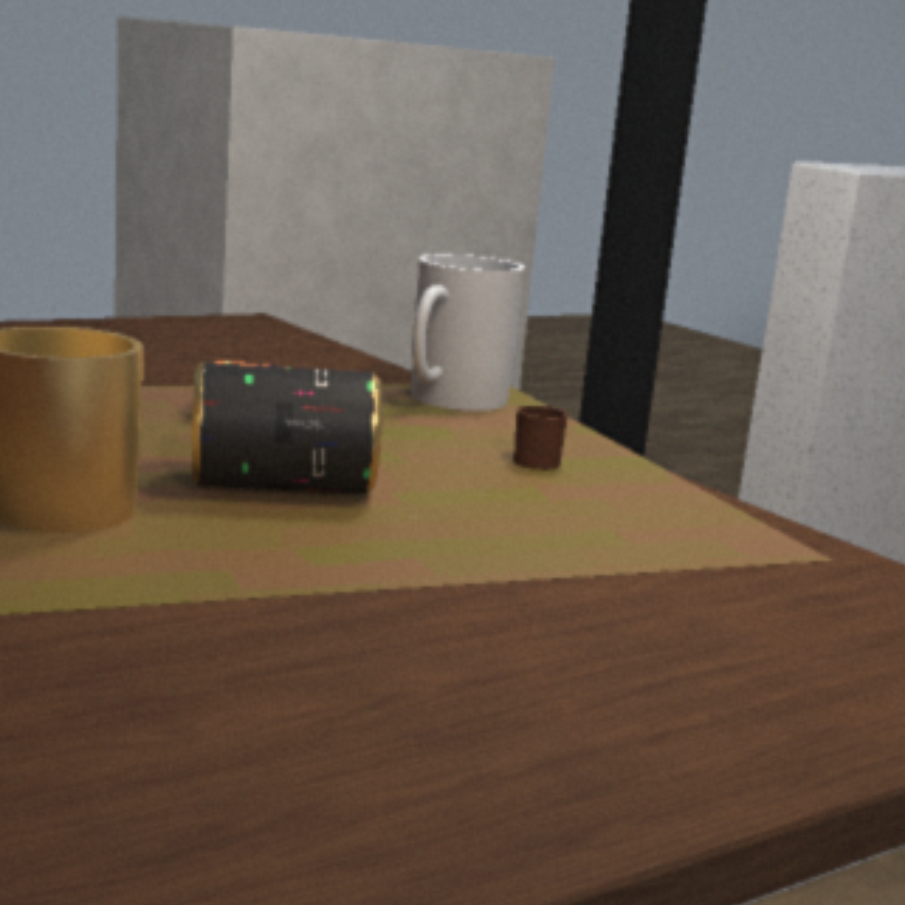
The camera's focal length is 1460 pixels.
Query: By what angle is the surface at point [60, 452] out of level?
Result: 88°
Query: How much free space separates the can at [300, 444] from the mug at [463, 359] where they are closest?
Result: 181 millimetres
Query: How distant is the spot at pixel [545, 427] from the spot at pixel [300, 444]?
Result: 199 millimetres
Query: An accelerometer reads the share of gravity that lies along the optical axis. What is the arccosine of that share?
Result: 75°
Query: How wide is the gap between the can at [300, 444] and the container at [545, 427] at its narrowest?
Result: 115 millimetres
